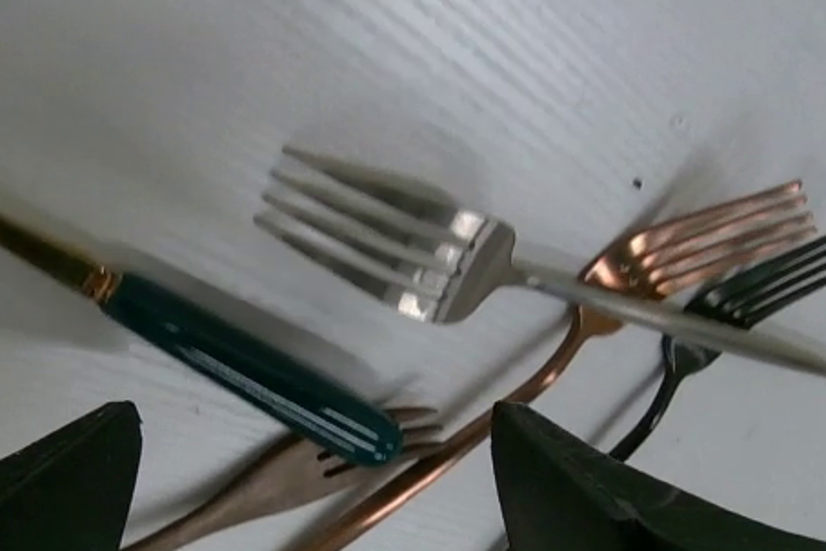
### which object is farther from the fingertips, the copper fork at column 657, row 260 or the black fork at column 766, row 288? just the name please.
black fork

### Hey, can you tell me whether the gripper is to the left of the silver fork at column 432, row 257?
Yep

